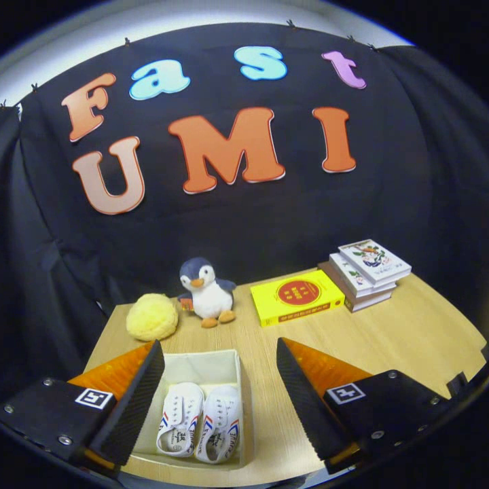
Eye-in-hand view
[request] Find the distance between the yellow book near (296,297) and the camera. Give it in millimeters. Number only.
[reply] 619
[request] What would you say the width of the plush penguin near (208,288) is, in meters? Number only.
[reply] 0.122
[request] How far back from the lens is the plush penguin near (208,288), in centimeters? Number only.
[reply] 61.3
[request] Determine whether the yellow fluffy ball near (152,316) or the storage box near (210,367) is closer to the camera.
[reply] storage box
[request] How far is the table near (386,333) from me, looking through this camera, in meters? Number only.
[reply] 0.430
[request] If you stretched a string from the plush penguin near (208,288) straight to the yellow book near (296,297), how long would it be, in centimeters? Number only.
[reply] 26.1
